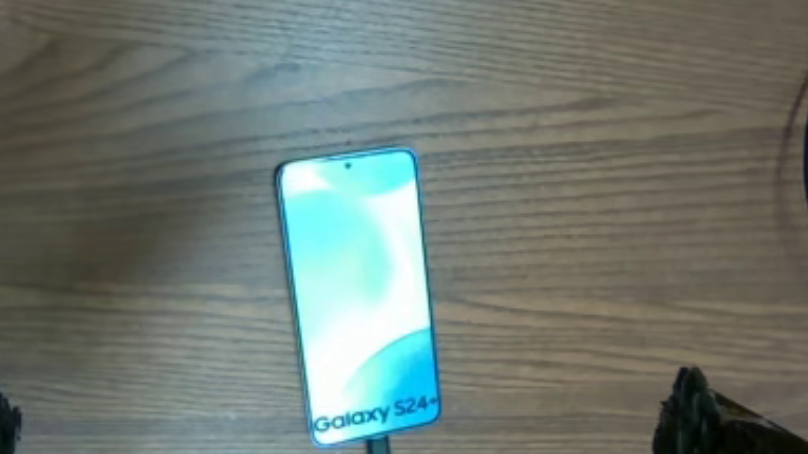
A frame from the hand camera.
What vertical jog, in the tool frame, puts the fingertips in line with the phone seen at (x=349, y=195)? Down 9.7 centimeters.
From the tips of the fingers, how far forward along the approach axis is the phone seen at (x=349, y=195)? Approx. 24.9 centimeters.
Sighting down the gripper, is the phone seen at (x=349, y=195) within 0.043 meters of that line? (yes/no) No
